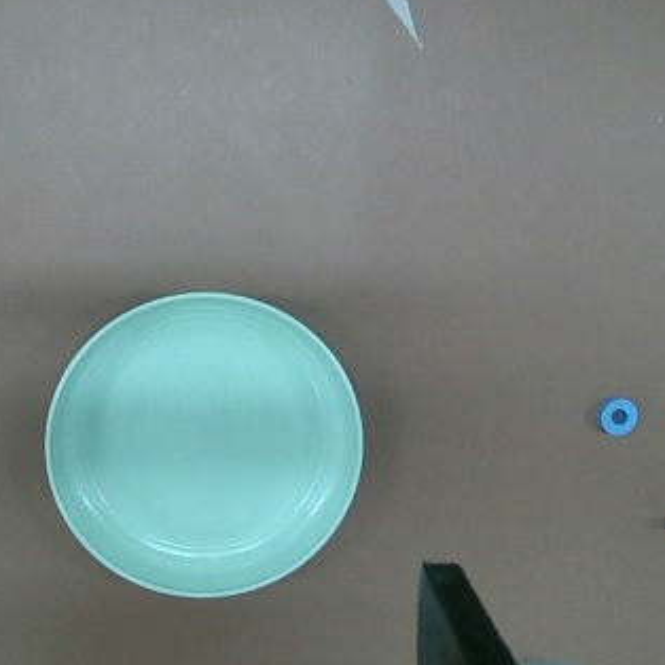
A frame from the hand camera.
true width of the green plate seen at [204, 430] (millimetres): 198
